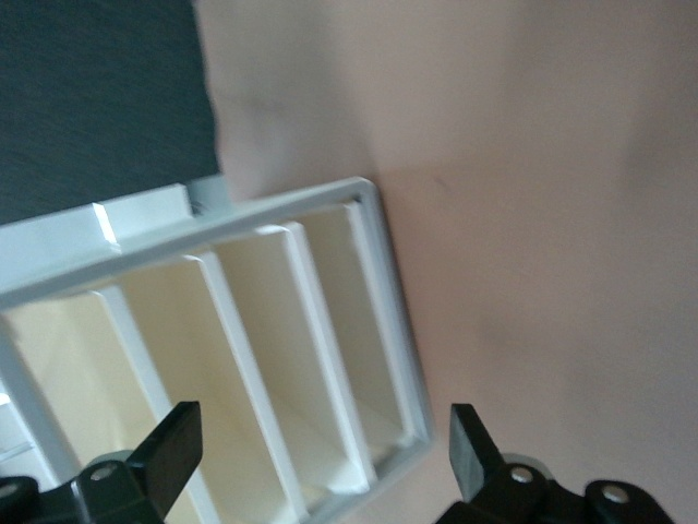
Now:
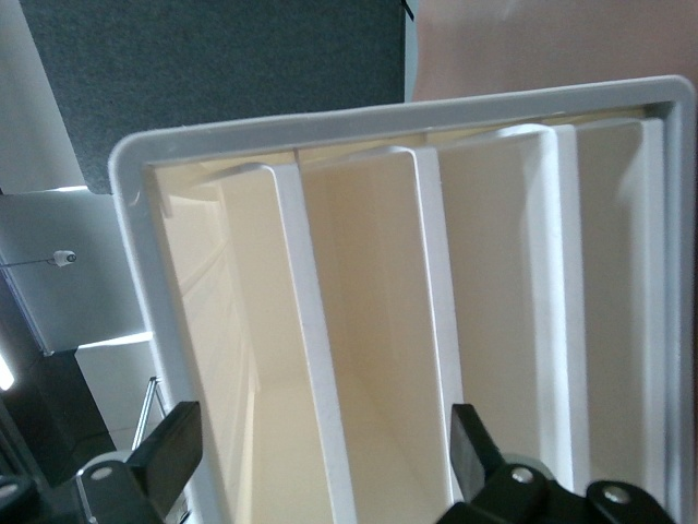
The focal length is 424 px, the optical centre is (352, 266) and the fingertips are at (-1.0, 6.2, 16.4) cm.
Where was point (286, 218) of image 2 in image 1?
[116, 322]
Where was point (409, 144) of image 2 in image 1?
[196, 251]
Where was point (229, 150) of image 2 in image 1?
[61, 289]
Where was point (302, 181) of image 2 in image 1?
[124, 293]
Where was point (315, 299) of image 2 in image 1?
[149, 371]
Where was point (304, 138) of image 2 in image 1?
[116, 269]
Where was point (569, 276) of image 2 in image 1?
[321, 314]
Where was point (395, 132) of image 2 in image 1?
[183, 249]
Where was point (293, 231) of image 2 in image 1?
[124, 329]
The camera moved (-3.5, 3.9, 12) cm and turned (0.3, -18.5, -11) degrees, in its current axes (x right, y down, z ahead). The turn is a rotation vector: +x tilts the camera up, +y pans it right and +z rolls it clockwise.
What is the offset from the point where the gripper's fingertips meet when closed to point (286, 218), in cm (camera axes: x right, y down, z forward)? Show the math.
Match in image 1: (116, 322)
Lens distortion: small
Without the rotation = (116, 322) rotated by (-0.3, 18.5, 11) degrees = (266, 289)
Disparity in y = 289 - 218 = 71 px
Pixels from centre = 289 - 266 = 23 px
Depth = (focal length × move down - pixels from centre × move ahead) / disparity = (424 × 3.9 - 23 × 12) / 71 = (1653.6 - 276) / 71 = 1377.6 / 71 = 19.4 cm
Right of the camera = (x - centre x) × depth / focal length = (286 - 352) × 19.4 / 424 = -3.0 cm
Down from the camera = (y - centre y) × depth / focal length = (218 - 266) × 19.4 / 424 = -2.2 cm
Offset = (right, down, depth) - fingertips = (-3.0, -2.2, 19.4) - (-1.0, 6.2, 16.4) = (-2.0, -8.4, 3.0) cm
Between the fingers? no
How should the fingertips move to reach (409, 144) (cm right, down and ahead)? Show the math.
Match in image 1: (196, 251)
Lens distortion: small
Without the rotation = (196, 251) rotated by (-0.3, 18.5, 11) degrees = (344, 239)
Disparity in y = 239 - 144 = 95 px
Pixels from centre = 239 - 266 = -27 px
Depth = (focal length × move down - pixels from centre × move ahead) / disparity = (424 × 3.9 - (-27) × 12) / 95 = (1653.6 - (-324)) / 95 = 1977.6 / 95 = 20.8 cm
Right of the camera = (x - centre x) × depth / focal length = (409 - 352) × 20.8 / 424 = 2.8 cm
Down from the camera = (y - centre y) × depth / focal length = (144 - 266) × 20.8 / 424 = -6.0 cm
Offset = (right, down, depth) - fingertips = (2.8, -6.0, 20.8) - (-1.0, 6.2, 16.4) = (3.8, -12.2, 4.4) cm
Between the fingers? no
